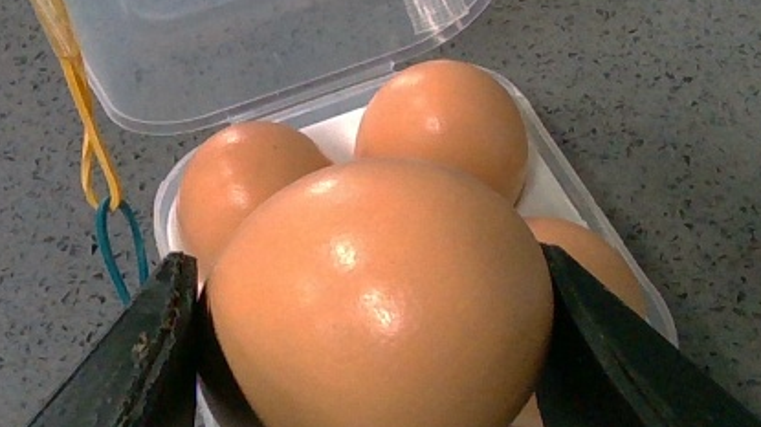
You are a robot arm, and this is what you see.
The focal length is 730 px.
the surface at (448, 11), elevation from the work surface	2 inches
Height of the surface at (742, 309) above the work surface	0 inches
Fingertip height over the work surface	4 inches
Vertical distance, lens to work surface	8 inches
